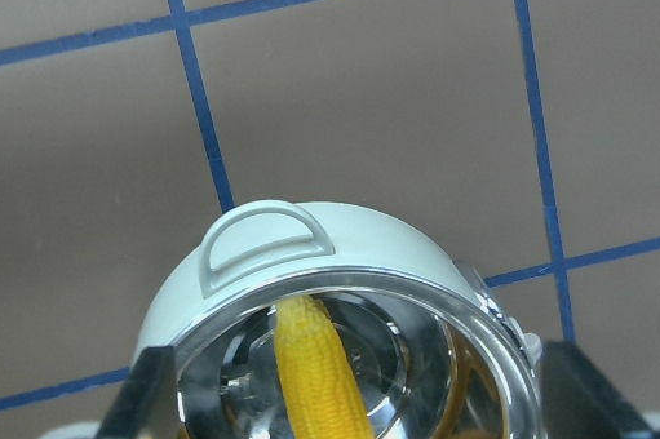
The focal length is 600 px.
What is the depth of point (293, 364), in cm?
36.2
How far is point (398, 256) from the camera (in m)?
0.332
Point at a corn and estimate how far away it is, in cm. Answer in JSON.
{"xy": [322, 395], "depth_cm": 36.2}
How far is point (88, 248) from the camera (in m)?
0.423
